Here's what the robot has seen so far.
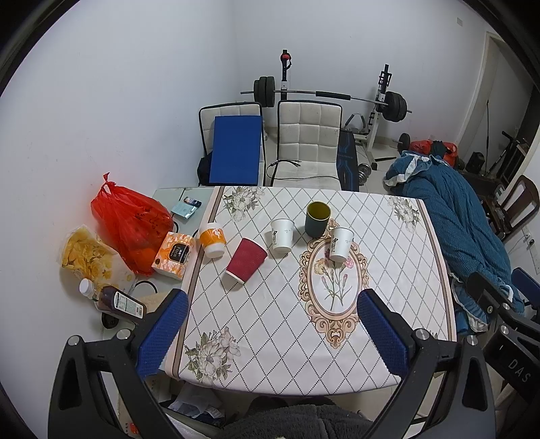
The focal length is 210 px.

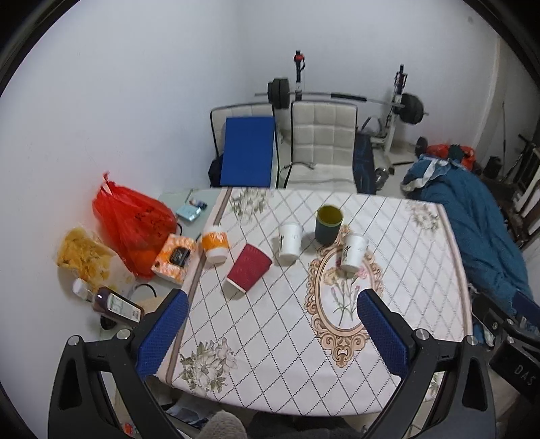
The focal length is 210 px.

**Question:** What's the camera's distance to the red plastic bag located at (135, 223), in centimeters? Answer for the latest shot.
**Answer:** 49.4cm.

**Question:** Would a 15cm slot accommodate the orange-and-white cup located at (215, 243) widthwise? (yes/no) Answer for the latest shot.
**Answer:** Yes.

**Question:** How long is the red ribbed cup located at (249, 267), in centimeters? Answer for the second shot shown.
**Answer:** 10.7cm.

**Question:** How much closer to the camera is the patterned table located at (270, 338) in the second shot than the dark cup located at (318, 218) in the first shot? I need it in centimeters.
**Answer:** 17.3cm.

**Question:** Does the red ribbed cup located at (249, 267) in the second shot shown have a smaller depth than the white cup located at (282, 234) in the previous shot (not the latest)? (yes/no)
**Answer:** Yes.

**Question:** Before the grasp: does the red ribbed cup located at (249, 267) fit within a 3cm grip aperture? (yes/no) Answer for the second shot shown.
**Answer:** No.

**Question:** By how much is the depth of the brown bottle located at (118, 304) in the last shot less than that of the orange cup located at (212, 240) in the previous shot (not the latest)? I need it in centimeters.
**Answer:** 18.5cm.

